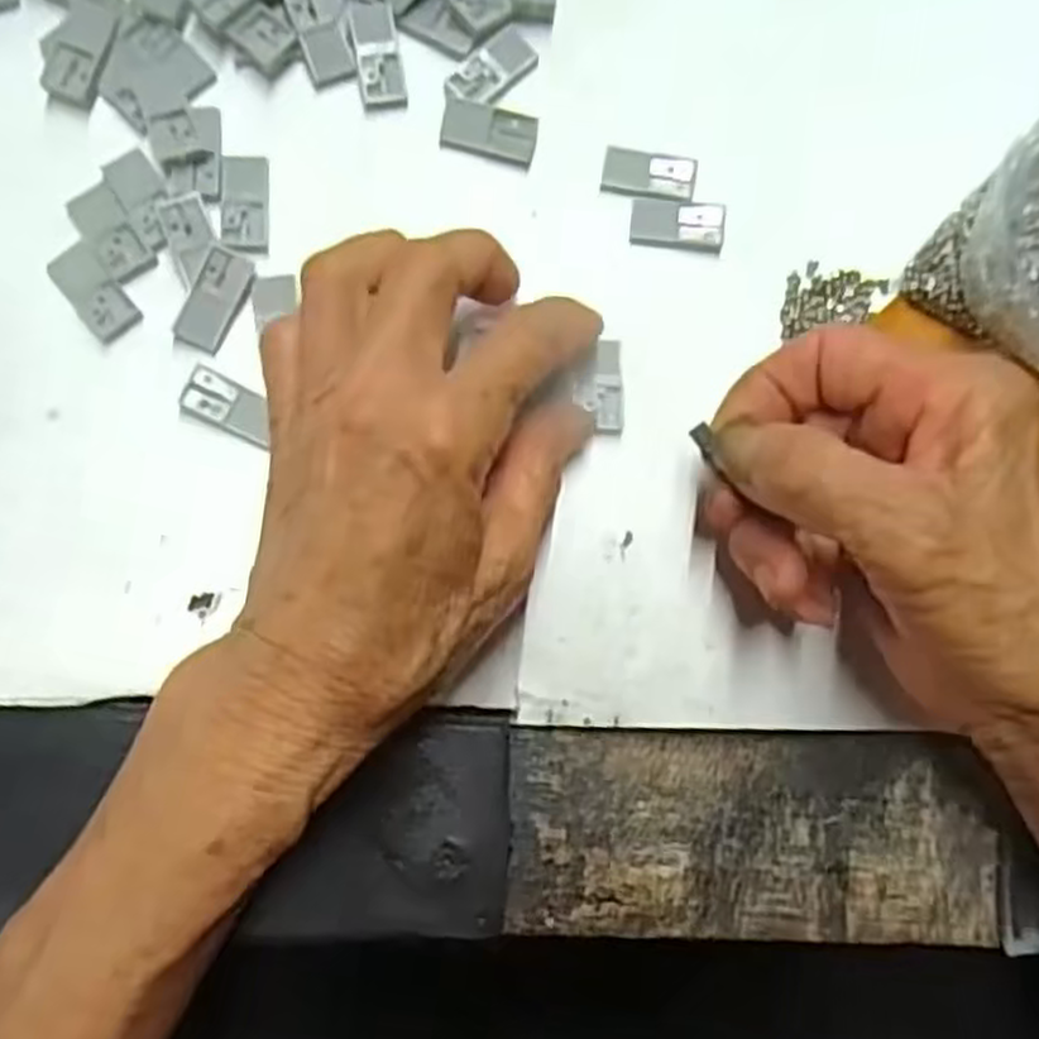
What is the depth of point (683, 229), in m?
0.28
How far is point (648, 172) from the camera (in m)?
0.28
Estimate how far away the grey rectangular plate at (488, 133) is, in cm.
28.0
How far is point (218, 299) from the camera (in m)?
0.26
